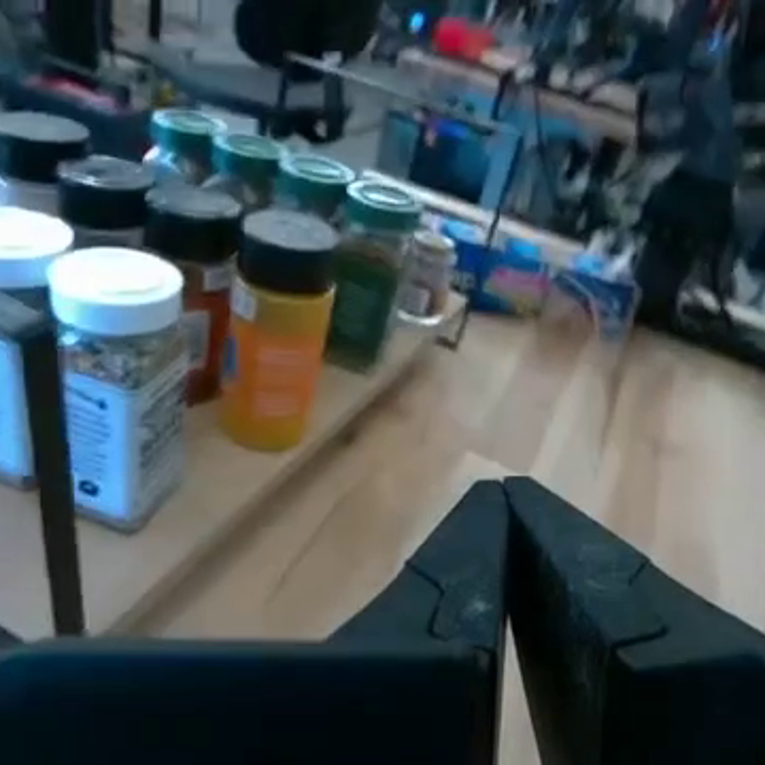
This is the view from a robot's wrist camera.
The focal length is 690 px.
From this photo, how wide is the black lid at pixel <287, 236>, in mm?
The black lid at pixel <287, 236> has a width of 38 millimetres.
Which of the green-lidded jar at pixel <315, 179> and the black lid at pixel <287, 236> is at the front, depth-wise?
For the green-lidded jar at pixel <315, 179> versus the black lid at pixel <287, 236>, closer to the camera is the black lid.
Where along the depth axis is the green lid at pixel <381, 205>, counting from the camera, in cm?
From the lens, the green lid at pixel <381, 205> is about 36.9 centimetres away.
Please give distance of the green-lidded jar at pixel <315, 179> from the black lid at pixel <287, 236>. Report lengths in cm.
The green-lidded jar at pixel <315, 179> and the black lid at pixel <287, 236> are 9.4 centimetres apart.
